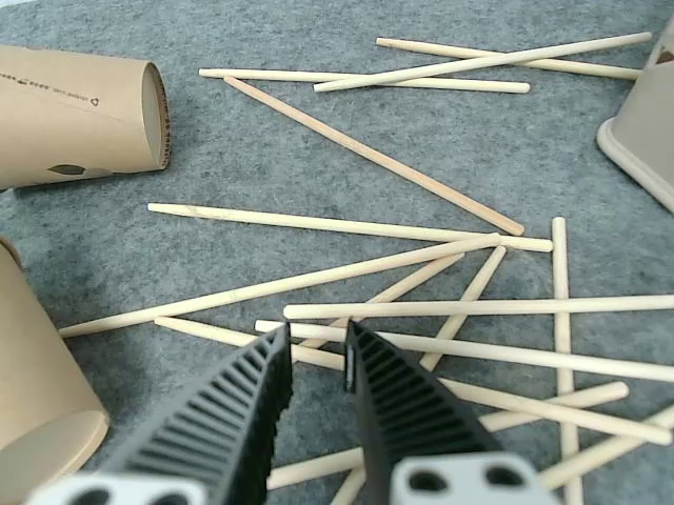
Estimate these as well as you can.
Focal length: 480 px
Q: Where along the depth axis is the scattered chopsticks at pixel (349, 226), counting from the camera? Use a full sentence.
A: The depth of the scattered chopsticks at pixel (349, 226) is 21.5 centimetres.
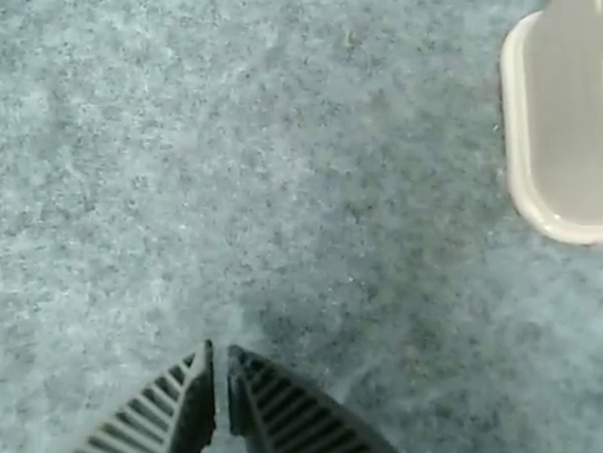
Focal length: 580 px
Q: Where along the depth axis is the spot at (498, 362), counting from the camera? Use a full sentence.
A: The depth of the spot at (498, 362) is 15.0 centimetres.
